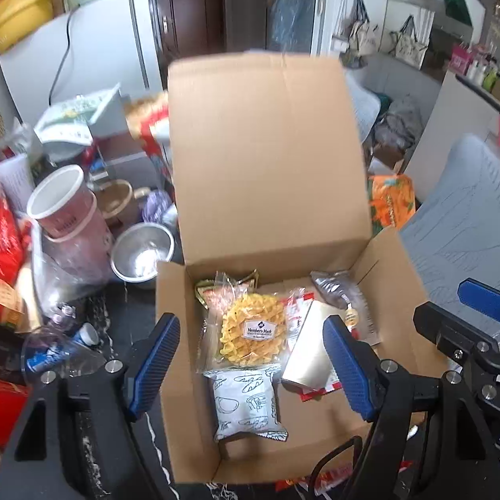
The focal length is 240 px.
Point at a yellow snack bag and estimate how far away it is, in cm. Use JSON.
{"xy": [253, 333], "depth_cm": 24.4}
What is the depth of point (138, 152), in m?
0.35
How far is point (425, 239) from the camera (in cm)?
45.5
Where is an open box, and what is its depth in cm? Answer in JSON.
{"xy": [187, 380], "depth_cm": 19.2}
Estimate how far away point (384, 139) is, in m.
1.42
